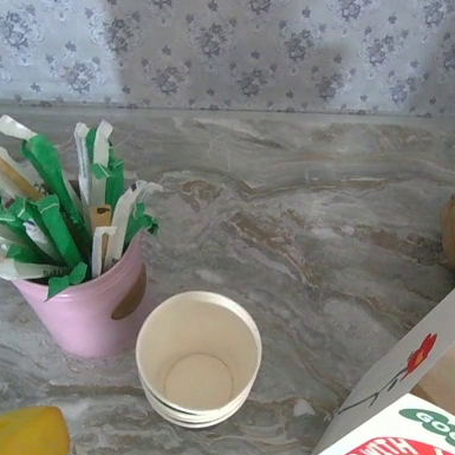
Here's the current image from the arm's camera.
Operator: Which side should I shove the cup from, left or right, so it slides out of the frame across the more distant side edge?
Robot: left
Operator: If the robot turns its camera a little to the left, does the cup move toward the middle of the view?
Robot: yes
